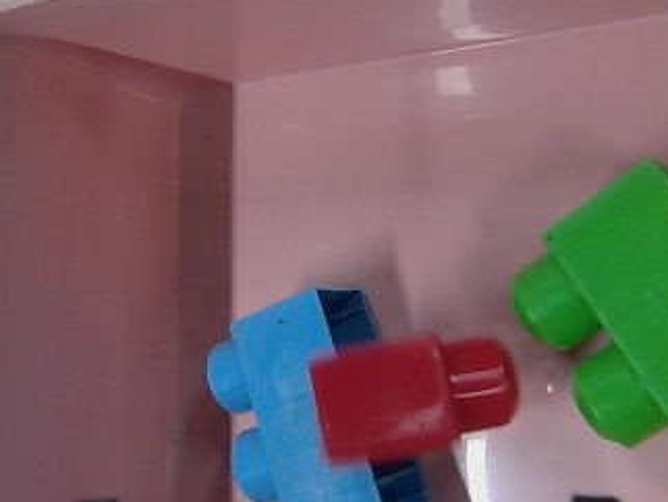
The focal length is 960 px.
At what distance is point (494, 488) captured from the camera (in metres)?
0.319

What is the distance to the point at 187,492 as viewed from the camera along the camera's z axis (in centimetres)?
37.9

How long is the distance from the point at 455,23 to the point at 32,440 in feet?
0.646

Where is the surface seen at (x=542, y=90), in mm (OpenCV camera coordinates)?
(68, -52, 317)

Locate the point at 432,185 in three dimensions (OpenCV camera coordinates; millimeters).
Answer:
(34, -23, 334)

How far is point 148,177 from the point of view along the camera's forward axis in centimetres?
37.7

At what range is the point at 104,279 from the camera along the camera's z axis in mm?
355

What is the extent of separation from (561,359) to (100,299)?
0.163m

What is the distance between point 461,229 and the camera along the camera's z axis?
32.8 cm

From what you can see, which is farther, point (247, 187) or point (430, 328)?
point (247, 187)

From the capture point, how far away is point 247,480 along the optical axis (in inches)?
13.02

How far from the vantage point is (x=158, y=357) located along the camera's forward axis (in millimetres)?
378

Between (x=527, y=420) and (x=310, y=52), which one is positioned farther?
(x=310, y=52)

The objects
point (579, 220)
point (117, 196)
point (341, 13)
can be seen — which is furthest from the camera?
point (117, 196)

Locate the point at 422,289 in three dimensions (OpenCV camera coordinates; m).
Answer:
(0.030, 0.013, 0.334)

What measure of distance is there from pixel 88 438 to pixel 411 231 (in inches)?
5.39

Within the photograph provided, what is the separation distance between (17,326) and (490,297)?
0.517 feet

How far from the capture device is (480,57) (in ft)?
1.076

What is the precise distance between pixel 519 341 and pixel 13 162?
0.178 m

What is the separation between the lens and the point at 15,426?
0.318m

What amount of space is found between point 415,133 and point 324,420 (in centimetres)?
10.6

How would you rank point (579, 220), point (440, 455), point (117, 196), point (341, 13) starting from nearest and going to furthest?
1. point (579, 220)
2. point (341, 13)
3. point (440, 455)
4. point (117, 196)

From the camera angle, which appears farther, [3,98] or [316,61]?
[316,61]
